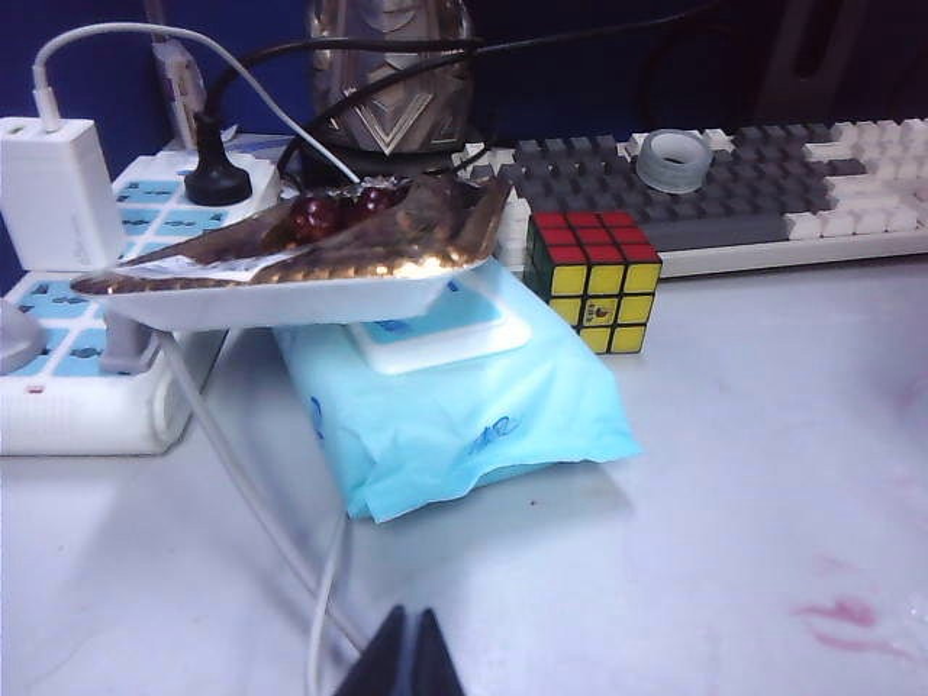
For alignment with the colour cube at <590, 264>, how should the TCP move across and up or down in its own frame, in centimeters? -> right by 6.2 and down by 3.8
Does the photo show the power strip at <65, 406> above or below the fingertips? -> above
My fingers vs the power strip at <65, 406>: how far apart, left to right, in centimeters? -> left by 15.9
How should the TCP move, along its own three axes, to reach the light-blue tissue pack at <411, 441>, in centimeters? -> left by 1.6, down by 6.7 and forward by 12.9
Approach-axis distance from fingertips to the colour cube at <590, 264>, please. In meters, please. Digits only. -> 0.232
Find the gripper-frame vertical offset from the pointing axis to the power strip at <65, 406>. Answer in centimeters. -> down by 7.2
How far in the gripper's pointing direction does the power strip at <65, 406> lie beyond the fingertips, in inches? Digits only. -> 6.2
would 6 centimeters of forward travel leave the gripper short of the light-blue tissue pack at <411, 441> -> yes
